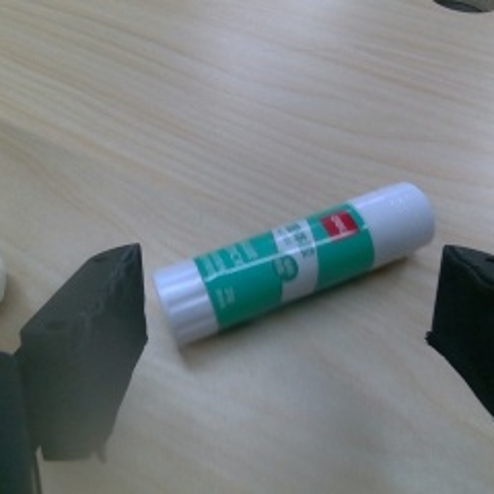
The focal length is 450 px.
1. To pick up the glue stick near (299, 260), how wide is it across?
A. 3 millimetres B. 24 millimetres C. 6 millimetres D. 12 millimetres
B.
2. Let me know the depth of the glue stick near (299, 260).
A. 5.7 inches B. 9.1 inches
A.
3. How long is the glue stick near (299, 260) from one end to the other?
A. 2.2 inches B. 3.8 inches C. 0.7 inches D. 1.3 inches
B.
